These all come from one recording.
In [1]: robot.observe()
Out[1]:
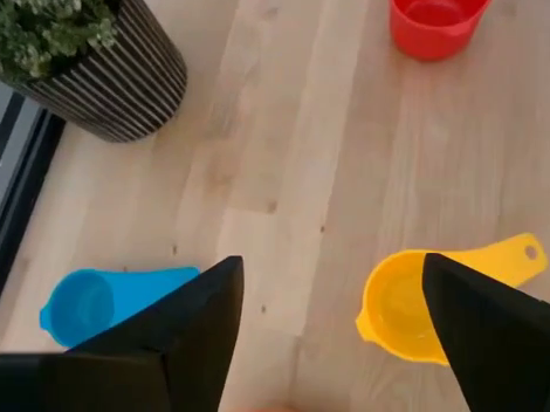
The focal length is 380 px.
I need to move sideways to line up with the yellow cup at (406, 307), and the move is 6 cm to the right.
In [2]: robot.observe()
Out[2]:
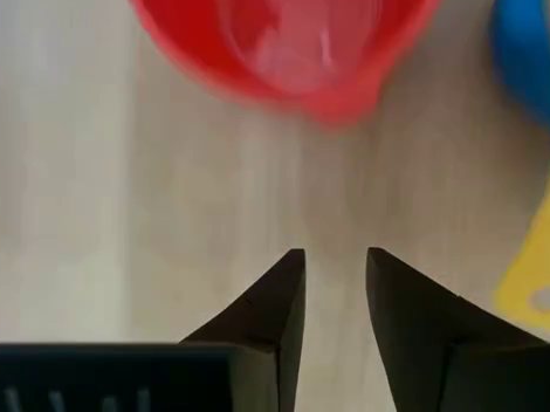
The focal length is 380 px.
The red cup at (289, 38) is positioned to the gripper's left.
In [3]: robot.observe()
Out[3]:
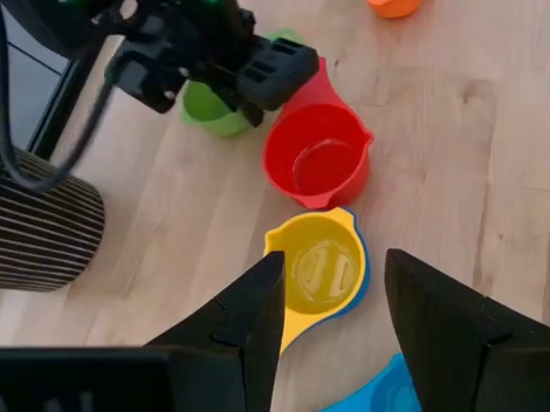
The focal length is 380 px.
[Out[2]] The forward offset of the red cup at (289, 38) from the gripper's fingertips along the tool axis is 5 cm.
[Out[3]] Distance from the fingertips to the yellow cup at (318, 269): 20 cm.
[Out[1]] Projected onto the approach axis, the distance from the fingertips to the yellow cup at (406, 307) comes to 14 cm.
